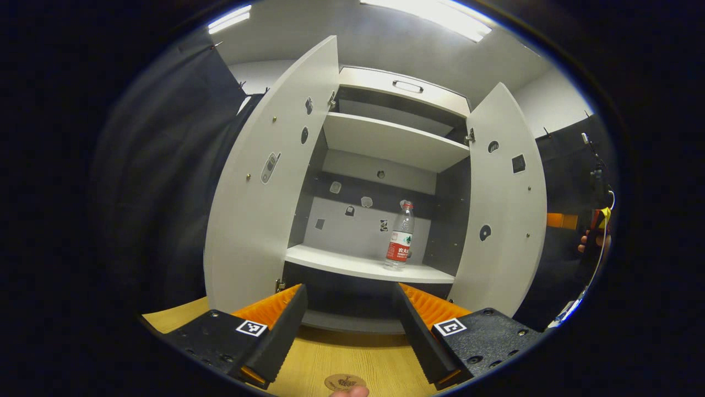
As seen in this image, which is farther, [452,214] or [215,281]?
[452,214]

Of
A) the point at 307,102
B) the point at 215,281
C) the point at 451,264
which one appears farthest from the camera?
the point at 451,264

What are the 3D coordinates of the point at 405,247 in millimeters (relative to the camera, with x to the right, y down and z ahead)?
(148, 144, 450)

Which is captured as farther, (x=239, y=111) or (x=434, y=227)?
(x=239, y=111)

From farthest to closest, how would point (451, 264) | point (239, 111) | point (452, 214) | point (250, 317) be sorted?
point (239, 111) > point (452, 214) > point (451, 264) > point (250, 317)

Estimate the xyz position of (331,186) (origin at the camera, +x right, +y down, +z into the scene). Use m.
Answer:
(-0.080, -0.066, 0.687)

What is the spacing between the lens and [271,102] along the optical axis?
0.18 m

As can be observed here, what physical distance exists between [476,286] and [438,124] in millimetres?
641

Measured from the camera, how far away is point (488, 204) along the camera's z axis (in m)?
0.34

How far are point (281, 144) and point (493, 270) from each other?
1.624 ft

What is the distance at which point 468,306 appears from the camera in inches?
10.98

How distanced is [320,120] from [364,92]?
0.793ft

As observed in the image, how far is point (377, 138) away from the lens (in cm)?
54.5

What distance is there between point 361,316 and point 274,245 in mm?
415

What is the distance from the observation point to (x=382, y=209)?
686 millimetres

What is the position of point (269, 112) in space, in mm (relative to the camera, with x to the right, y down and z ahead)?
(-106, -130, 182)

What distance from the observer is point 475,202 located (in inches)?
15.57

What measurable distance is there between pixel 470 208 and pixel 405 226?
20.2 centimetres

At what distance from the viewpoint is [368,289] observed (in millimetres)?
631

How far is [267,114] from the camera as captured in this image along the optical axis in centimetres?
18.2

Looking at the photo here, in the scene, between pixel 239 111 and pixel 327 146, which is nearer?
pixel 327 146

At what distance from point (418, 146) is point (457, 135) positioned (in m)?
0.19

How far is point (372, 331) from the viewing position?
0.39 metres
